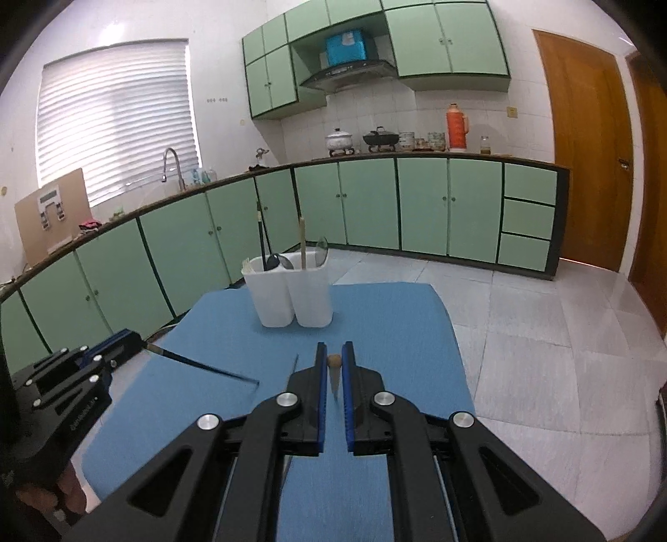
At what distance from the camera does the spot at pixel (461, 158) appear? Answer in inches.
Maybe 53.1 in.
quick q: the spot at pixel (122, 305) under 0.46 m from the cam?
Nope
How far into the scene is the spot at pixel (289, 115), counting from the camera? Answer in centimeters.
Estimated at 238.9 cm.
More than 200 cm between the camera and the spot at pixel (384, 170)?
Nope
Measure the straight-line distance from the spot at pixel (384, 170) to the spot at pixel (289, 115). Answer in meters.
About 1.541 m, straight-line.
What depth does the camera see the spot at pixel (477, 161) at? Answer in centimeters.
Close to 129.6 cm.
